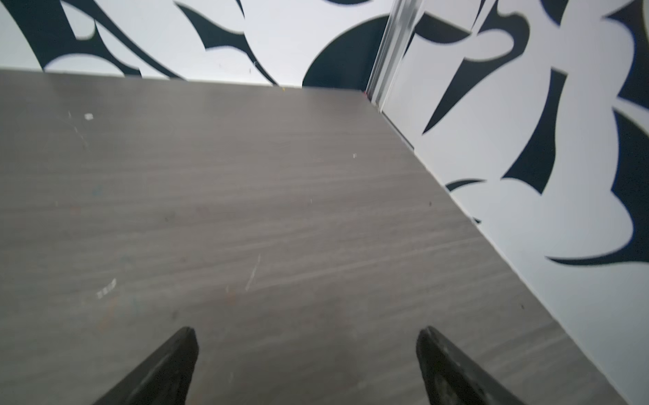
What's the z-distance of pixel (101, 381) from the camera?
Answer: About 11.3 cm.
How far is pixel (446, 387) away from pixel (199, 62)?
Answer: Approximately 46.4 cm.
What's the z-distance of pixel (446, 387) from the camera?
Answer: About 8.0 cm from the camera.
